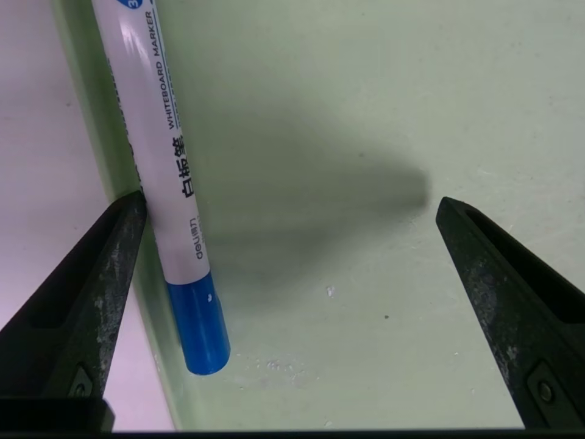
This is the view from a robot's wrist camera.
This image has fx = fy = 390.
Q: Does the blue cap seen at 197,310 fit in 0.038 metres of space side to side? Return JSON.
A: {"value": true}
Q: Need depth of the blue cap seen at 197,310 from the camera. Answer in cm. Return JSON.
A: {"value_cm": 13.4}
